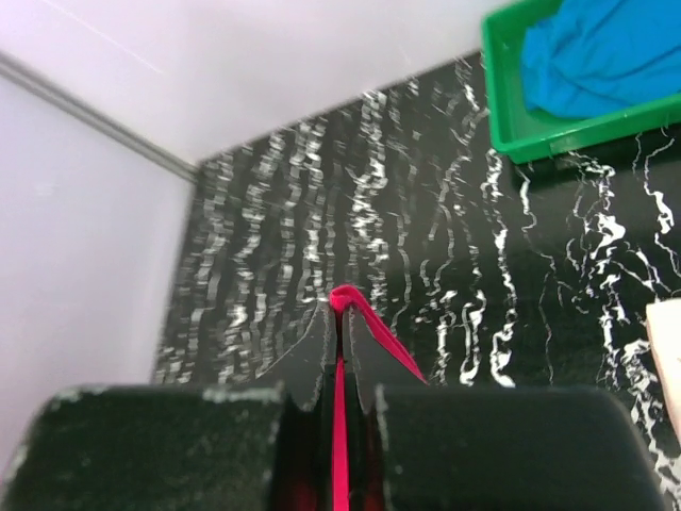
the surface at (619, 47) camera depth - 49.5 cm
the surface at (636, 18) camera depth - 49.0 cm
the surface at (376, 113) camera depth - 76.1 cm
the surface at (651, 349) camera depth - 42.6 cm
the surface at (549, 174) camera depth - 54.7 cm
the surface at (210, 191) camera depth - 97.6 cm
